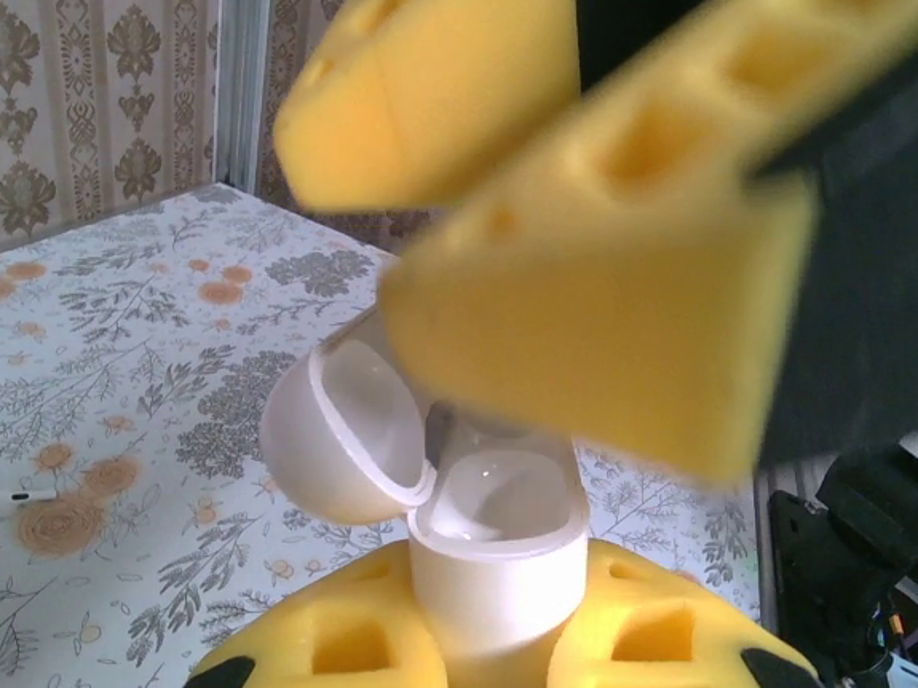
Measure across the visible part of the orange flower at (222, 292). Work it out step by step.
True size ≈ 3.9 cm
Edge pixels: (198, 292), (241, 292)
Size in the image = 241 − 198 = 43 px
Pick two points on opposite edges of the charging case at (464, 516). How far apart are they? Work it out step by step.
True size ≈ 4.2 cm
Edge pixels: (328, 339), (556, 635)
Size in the image = √((556 − 328)² + (635 − 339)²) = 374 px
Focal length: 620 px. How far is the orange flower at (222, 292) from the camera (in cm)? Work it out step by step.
Distance from the camera = focal length × true size / size in the image = 620 × 3.9 / 43 = 56.2 cm
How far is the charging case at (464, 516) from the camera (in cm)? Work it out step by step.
Distance from the camera = focal length × true size / size in the image = 620 × 4.2 / 374 = 7.0 cm
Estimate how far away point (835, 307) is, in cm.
4.9
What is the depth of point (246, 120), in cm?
80.6
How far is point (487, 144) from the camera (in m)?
0.110
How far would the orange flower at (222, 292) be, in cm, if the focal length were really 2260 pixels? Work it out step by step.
Distance from the camera = focal length × true size / size in the image = 2260 × 3.9 / 43 = 205.0 cm
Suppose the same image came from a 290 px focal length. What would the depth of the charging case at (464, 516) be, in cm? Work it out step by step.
Distance from the camera = focal length × true size / size in the image = 290 × 4.2 / 374 = 3.3 cm
